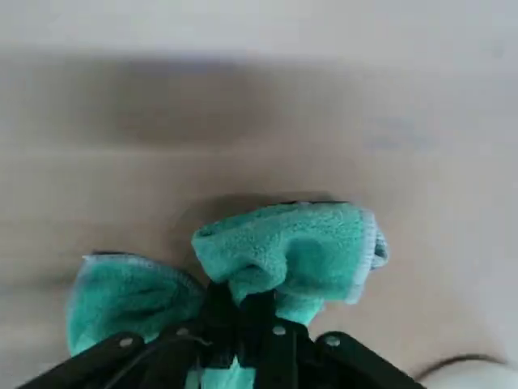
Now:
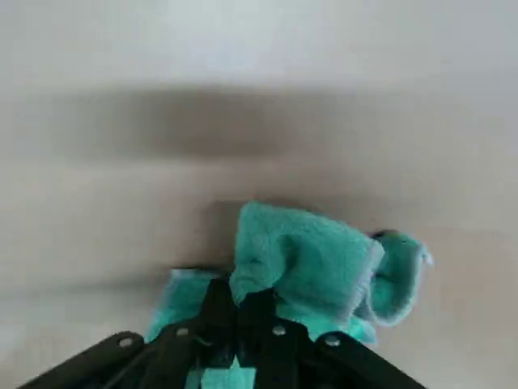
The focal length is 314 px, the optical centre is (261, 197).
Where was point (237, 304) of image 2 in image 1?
on the gripper
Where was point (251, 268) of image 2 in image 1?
moved
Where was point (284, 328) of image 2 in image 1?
on the gripper
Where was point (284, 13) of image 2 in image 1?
out of view
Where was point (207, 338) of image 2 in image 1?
on the gripper
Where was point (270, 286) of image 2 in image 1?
moved
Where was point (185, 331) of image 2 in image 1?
on the gripper
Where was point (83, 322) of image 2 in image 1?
out of view
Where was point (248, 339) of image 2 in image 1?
on the gripper
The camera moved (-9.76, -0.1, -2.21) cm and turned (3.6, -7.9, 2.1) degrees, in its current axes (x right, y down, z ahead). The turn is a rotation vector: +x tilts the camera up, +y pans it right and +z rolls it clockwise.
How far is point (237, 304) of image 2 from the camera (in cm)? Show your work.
In image 1: it moves with the camera, so can't triangulate
Depth ≈ 12.5 cm
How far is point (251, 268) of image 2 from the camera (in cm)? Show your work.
In image 1: it moved, so can't triangulate
Depth ≈ 13.5 cm
